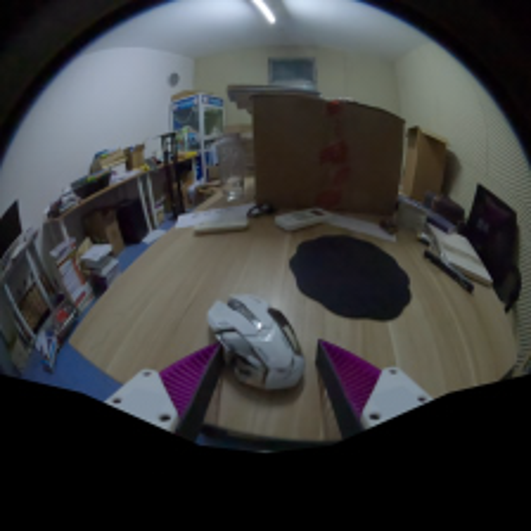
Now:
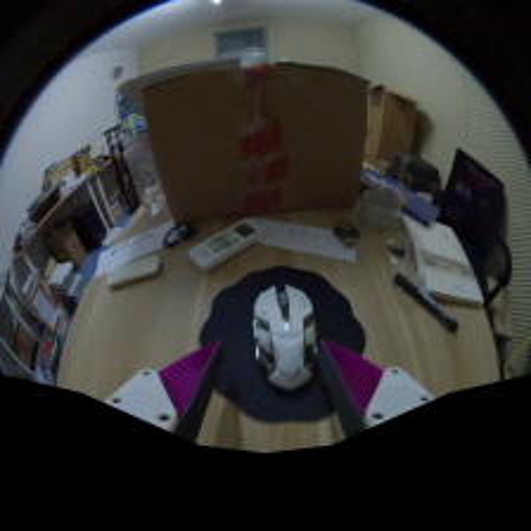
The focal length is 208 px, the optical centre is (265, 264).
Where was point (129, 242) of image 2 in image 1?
[211, 212]
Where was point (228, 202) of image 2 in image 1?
[303, 195]
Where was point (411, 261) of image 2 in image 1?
[435, 248]
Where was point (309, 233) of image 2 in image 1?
[362, 223]
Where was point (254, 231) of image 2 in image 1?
[324, 214]
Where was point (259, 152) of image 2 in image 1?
[331, 161]
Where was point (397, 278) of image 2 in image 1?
[425, 253]
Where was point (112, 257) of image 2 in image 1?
[194, 218]
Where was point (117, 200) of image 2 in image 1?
[162, 205]
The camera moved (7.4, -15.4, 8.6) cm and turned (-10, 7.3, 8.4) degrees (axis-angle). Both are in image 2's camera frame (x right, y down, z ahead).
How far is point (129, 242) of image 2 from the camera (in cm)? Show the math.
In image 1: (211, 212)
Lens distortion: too large to triangulate
Depth by eye: about 39.9 cm
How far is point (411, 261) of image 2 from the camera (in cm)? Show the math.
In image 1: (435, 248)
Lens distortion: too large to triangulate
Depth by eye: about 31.1 cm
